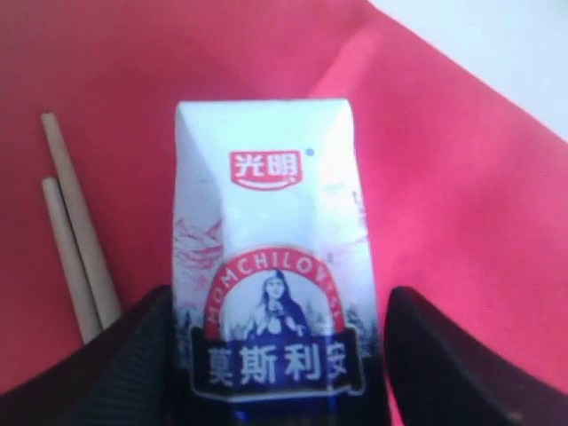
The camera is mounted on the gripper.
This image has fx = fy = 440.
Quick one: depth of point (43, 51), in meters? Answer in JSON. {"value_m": 0.159}
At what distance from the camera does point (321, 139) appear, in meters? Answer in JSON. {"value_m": 0.109}
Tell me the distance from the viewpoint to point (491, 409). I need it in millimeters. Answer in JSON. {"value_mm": 65}
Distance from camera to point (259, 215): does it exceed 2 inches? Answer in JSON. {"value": true}
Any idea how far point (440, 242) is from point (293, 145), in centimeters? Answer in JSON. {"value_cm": 6.8}
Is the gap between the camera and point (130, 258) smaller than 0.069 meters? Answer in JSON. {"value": false}
